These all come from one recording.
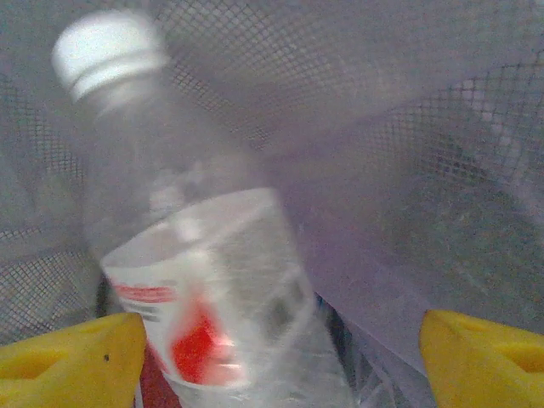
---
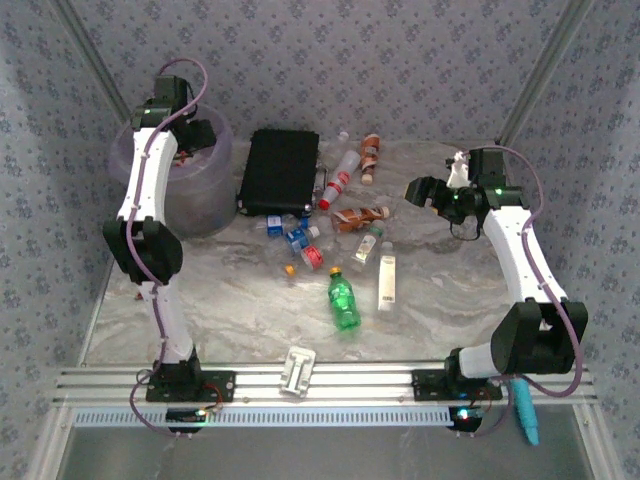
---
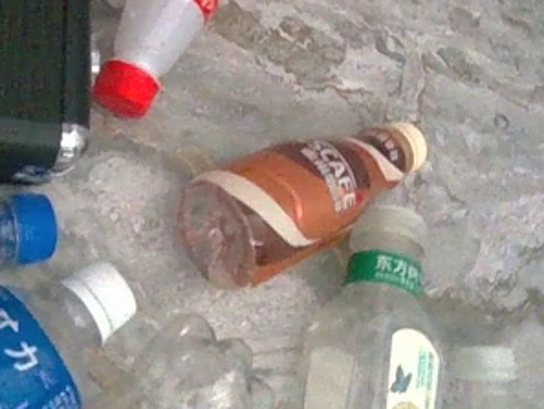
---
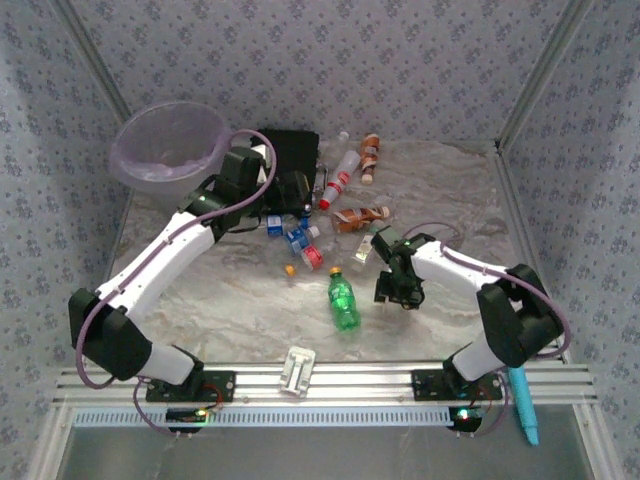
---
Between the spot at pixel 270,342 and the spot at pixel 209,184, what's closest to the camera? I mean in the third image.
the spot at pixel 209,184
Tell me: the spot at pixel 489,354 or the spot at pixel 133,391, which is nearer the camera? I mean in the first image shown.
the spot at pixel 489,354
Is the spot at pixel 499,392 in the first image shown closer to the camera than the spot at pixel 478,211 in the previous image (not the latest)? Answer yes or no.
yes
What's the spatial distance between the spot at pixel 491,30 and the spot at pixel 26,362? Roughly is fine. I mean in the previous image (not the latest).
421 mm
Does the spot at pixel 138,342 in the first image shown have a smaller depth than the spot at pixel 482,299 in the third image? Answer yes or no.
yes
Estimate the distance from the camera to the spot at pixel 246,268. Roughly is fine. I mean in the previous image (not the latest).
329 mm
